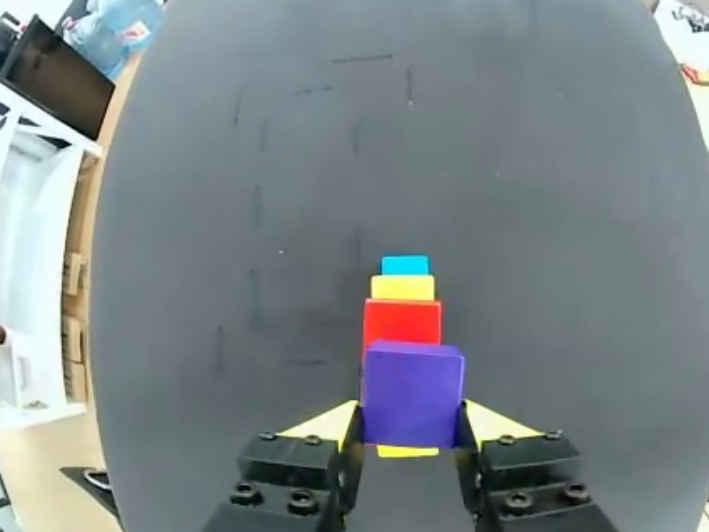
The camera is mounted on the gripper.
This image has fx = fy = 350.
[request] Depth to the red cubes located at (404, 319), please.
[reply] 13.6 cm
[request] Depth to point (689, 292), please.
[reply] 21.3 cm
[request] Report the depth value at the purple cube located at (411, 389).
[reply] 10.5 cm
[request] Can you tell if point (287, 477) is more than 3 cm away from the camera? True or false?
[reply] True
